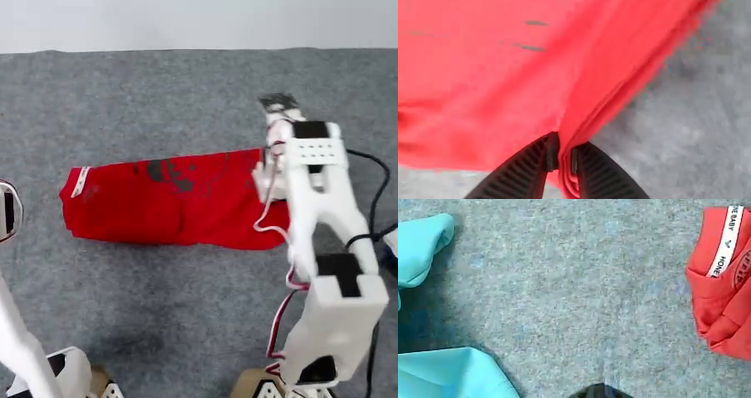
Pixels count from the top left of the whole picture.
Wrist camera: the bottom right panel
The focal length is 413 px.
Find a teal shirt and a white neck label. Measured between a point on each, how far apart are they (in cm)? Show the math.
Teal shirt: pixel (401, 379), depth ≈ 27.5 cm
White neck label: pixel (724, 241), depth ≈ 27.7 cm
Difference across the image ≈ 23.3 cm
Depth difference = 27.7 - 27.5 = 0.2 cm
Straight-line distance = √(difference across the image² + depth difference²) = √(23.3² + 0.2²) = 23.3 cm
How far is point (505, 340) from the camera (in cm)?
32.2
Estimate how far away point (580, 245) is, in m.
0.325
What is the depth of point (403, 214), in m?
0.352
